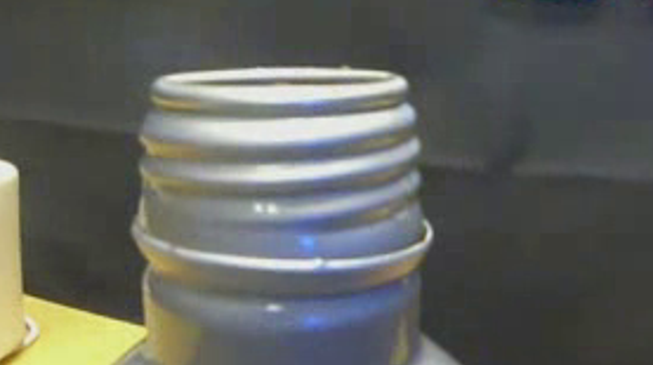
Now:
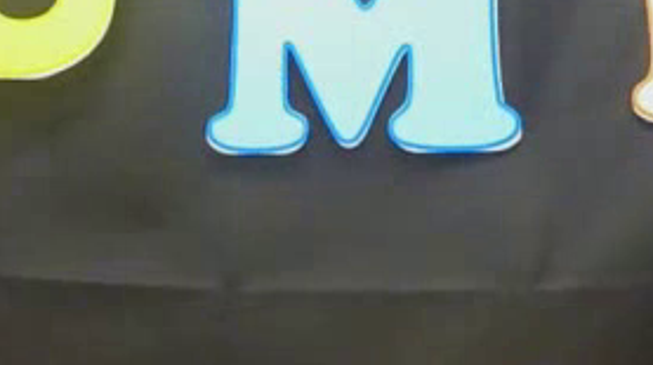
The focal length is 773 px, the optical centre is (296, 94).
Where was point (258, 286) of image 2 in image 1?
[538, 167]
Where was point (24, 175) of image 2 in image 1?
[234, 6]
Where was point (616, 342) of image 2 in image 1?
out of view
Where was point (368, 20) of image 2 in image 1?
out of view
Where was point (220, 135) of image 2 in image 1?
out of view
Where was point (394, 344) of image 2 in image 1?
out of view
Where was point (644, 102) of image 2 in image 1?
out of view
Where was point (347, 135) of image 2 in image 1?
out of view
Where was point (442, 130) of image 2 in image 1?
out of view
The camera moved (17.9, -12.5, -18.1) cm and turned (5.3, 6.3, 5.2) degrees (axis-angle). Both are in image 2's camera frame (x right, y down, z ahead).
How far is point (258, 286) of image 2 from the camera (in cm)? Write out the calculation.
Same point in image 1: (538, 167)
Lens distortion: too large to triangulate
Depth ≈ 80.0 cm
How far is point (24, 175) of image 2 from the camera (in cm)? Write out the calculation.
Same point in image 1: (234, 6)
Lens distortion: too large to triangulate
Depth ≈ 84.5 cm
